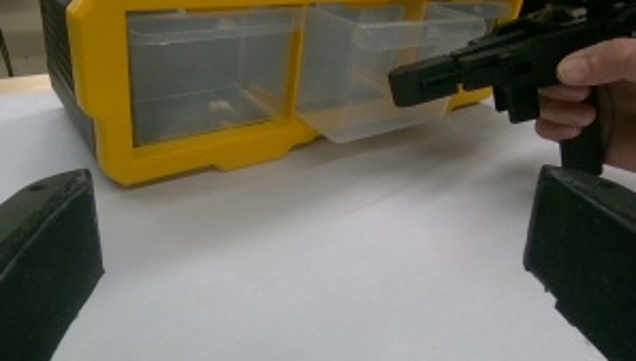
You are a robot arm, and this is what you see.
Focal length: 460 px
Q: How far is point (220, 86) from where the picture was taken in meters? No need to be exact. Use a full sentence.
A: From the look of it, point (220, 86) is 0.30 metres from the camera.
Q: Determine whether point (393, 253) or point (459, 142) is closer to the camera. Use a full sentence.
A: Between point (459, 142) and point (393, 253), the nearer to the camera turns out to be point (393, 253).
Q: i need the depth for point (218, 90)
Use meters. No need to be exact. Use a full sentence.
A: Measured from the camera, point (218, 90) is 0.30 metres away.
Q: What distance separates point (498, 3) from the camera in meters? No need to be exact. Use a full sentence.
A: Point (498, 3) lies at roughly 0.43 metres from the camera.
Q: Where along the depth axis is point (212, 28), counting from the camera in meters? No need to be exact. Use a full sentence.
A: The estimated depth of point (212, 28) from the camera is 0.26 metres.
